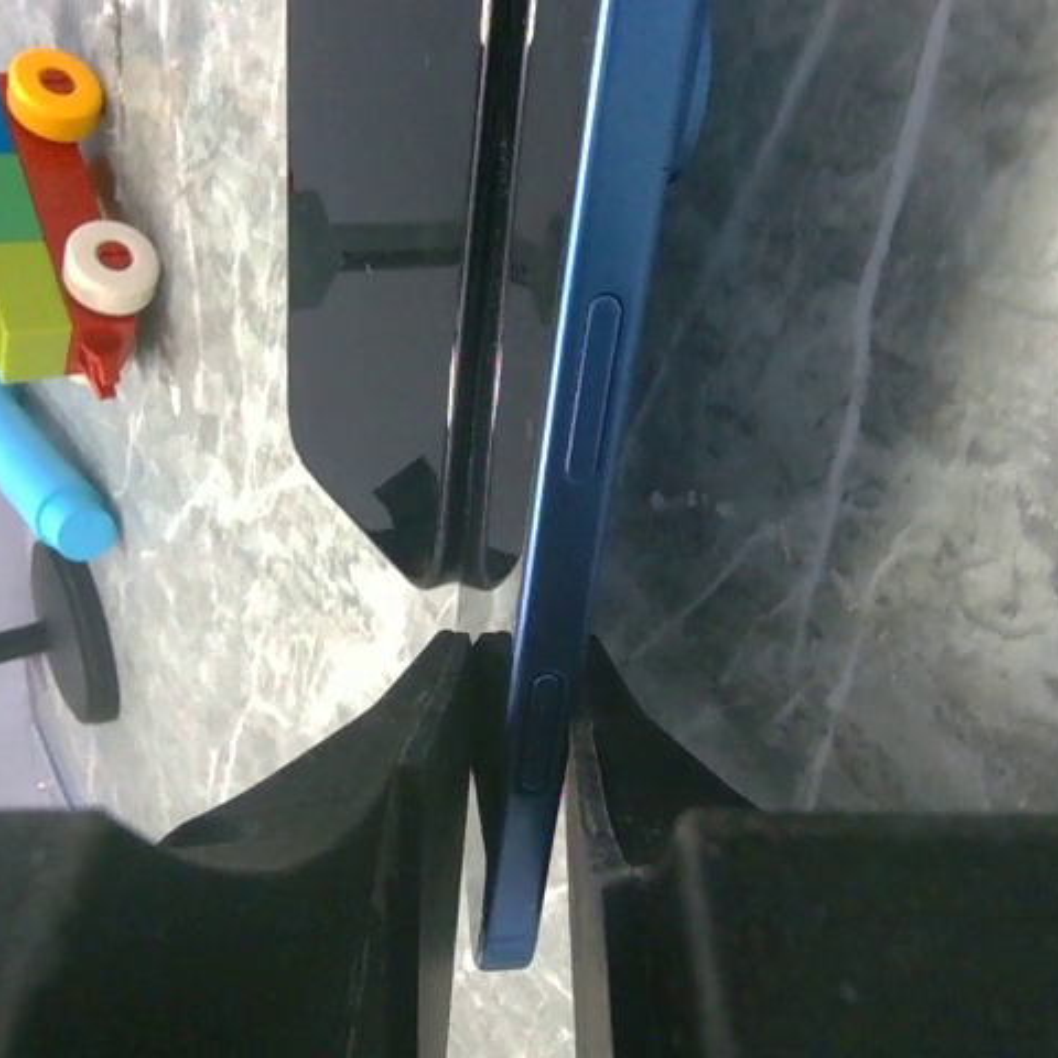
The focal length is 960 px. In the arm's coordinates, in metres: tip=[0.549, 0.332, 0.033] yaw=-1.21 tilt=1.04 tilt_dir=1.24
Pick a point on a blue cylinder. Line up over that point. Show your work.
Blue cylinder: at (16, 452)
Spot straight below the gripper: (593, 622)
Gap right in the image ≈ -0.393 m
Gap up in the image ≈ -0.032 m (as if seen from straight overhead; perspective puts the point's pixel above the landing spot)
Image right, in the arm's axes = (cos(yaw), sin(yaw)) = (cos(-1.21), sin(-1.21)) = (0.353, -0.936)
Image up, in the arm's axes = (-sin(yaw), cos(yaw)) = (0.936, 0.353)
Move = gap right · image right + gap up · image up = -0.393 · (0.353, -0.936) + (-0.032) · (0.936, 0.353) = (-0.169, 0.357) m
Goal = tip + move = (0.549, 0.332) + (-0.169, 0.357) = (0.380, 0.689) m
Distance to move = √((-0.169)² + 0.357²) = 0.395 m
Lined up already (within 0.02 m)? 0.395 ≥ 0.02, so no
